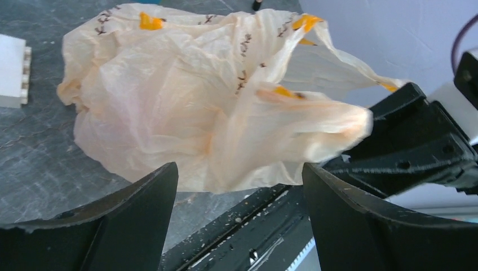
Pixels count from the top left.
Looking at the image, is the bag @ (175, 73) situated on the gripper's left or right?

left

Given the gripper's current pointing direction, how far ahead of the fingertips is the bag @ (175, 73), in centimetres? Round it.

9

